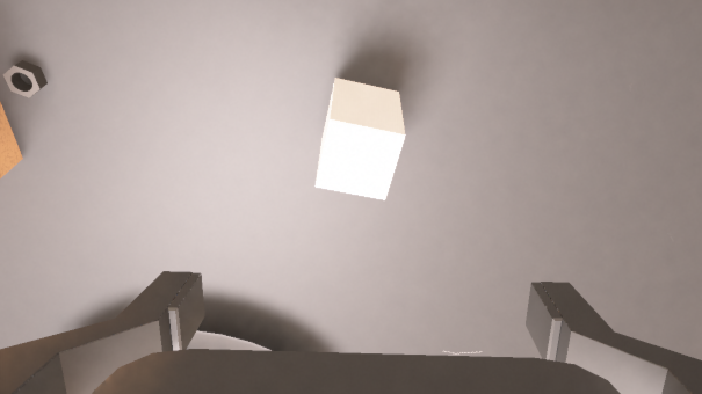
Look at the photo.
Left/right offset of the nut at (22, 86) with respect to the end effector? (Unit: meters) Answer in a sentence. To be in line with the nut at (22, 86), the fingertips should slide 0.152 meters left.
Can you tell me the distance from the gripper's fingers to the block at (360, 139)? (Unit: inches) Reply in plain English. Straight-line range from the fingertips to the block at (360, 139): 2.9 inches.
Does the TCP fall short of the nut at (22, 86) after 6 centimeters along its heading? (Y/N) Y.
